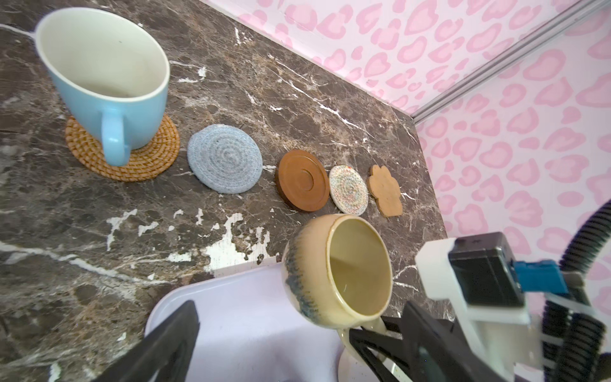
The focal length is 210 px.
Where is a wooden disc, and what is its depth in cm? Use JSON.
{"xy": [302, 179], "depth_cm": 38.0}
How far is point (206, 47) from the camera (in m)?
0.368
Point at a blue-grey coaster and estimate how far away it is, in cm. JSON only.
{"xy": [223, 154], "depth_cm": 31.4}
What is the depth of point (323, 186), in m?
0.397
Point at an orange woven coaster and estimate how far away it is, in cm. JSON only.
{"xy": [153, 157], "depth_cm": 26.4}
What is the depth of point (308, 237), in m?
0.193
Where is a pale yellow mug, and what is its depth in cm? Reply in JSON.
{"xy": [327, 293], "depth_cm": 16.8}
